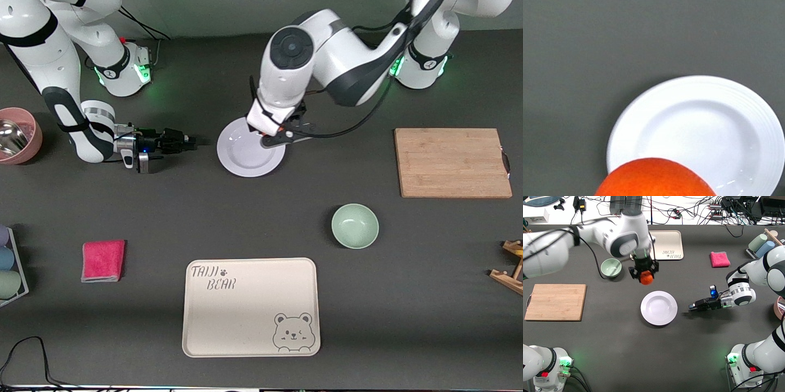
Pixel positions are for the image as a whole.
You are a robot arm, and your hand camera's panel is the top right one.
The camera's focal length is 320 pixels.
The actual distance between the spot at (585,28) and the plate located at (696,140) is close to 189 millimeters.
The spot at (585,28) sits 377 millimeters from the camera.
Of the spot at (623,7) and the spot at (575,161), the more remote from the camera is the spot at (575,161).
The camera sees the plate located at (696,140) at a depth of 397 millimeters.
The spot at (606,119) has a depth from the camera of 408 millimeters.
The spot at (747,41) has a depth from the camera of 376 millimeters.
